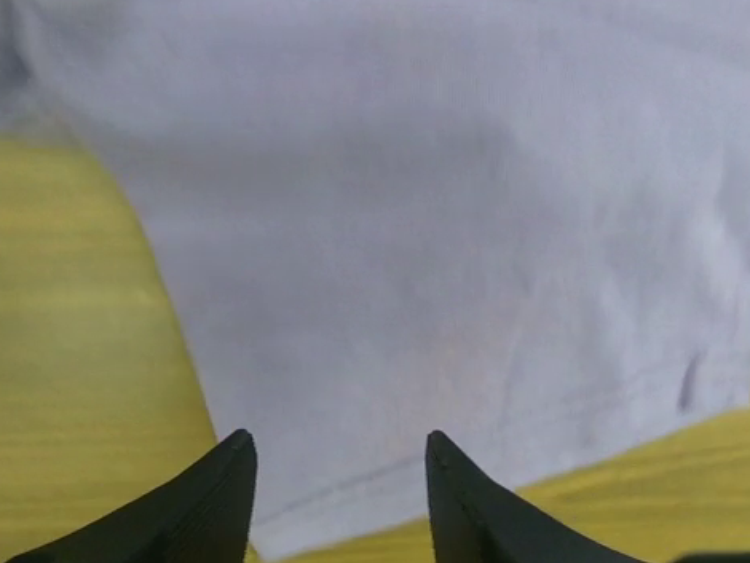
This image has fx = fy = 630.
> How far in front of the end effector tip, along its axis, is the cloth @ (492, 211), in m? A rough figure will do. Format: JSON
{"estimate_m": 0.07}
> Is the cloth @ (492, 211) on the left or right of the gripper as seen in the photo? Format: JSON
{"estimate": "right"}
